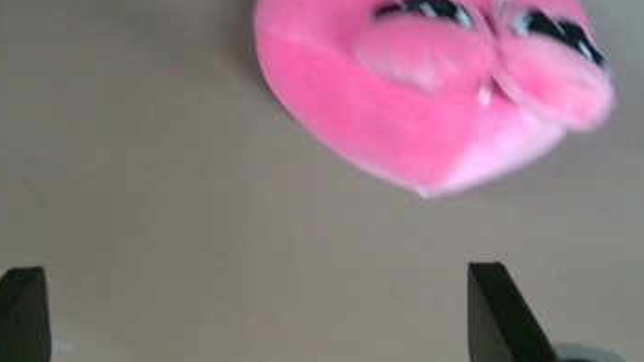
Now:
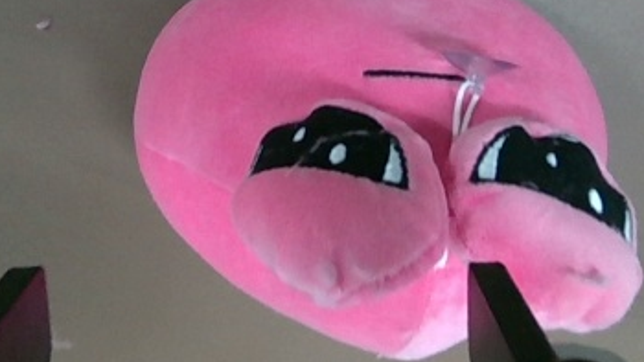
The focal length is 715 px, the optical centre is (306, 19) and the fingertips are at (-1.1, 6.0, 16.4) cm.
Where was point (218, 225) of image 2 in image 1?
[327, 80]
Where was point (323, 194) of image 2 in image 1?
[423, 26]
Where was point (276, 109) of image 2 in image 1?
out of view
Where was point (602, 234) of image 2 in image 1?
[589, 65]
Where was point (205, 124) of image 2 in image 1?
[322, 9]
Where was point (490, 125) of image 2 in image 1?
[519, 8]
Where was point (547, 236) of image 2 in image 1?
[556, 62]
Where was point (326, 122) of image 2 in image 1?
out of view
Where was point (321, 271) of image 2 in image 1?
[425, 63]
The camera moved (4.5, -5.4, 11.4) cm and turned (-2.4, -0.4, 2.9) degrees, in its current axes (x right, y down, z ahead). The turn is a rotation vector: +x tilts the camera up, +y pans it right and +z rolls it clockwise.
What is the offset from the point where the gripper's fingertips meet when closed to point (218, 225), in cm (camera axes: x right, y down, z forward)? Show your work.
In image 1: (327, 80)
Lens distortion: small
With the camera's turn undone = (327, 80) rotated by (2.4, 0.4, -2.9) degrees = (334, 49)
Shift in y = 49 − 225 = -176 px
Pixels from centre = 49 − 19 = 30 px
Depth = (focal length × move down − pixels from centre × move ahead) ÷ shift = (715 × (-5.4) − 30 × 11.4) ÷ (-176) = (-3861 − 342) ÷ (-176) = -4203 ÷ (-176) = 23.9 cm
Right of the camera = (x − centre x) × depth ÷ focal length = (218 − 306) × 23.9 ÷ 715 = -2.9 cm
Down from the camera = (y − centre y) × depth ÷ focal length = (225 − 19) × 23.9 ÷ 715 = 6.9 cm
From the fingertips = (right, down, depth) − fingertips = (-2.9, 6.9, 23.9) − (-1.1, 6.0, 16.4) = (-1.8, 0.9, 7.5) cm
Between the fingers? no
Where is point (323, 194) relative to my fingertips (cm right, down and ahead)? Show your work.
In image 1: (423, 26)
Lens distortion: small
With the camera's turn undone = (423, 26) rotated by (2.4, 0.4, -2.9) degrees = (428, -10)
Shift in y = -10 − 194 = -204 px
Pixels from centre = -10 − 19 = -29 px
Depth = (focal length × move down − pixels from centre × move ahead) ÷ shift = (715 × (-5.4) − (-29) × 11.4) ÷ (-204) = (-3861 − (-330.6)) ÷ (-204) = -3530.4 ÷ (-204) = 17.3 cm
Right of the camera = (x − centre x) × depth ÷ focal length = (323 − 306) × 17.3 ÷ 715 = 0.4 cm
Down from the camera = (y − centre y) × depth ÷ focal length = (194 − 19) × 17.3 ÷ 715 = 4.2 cm
From the fingertips = (right, down, depth) − fingertips = (0.4, 4.2, 17.3) − (-1.1, 6.0, 16.4) = (1.5, -1.8, 0.9) cm
Between the fingers? maybe
